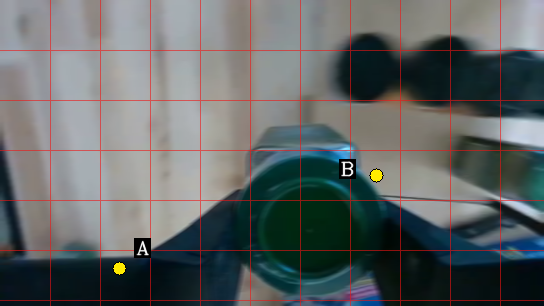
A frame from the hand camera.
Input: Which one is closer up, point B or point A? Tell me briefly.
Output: Going with point A.
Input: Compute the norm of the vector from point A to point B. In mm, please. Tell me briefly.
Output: Estimated: 293 mm.
